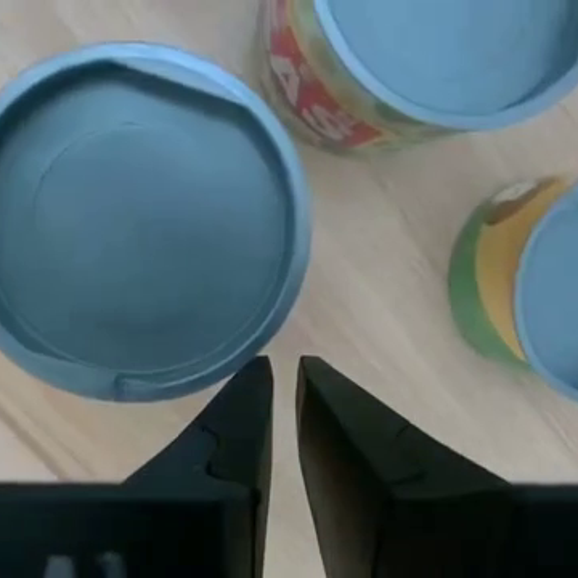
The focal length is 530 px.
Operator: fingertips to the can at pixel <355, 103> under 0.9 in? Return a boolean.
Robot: false
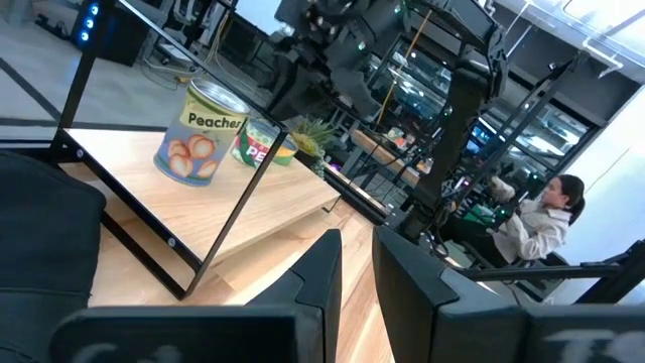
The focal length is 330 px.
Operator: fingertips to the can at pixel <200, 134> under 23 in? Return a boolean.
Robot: true
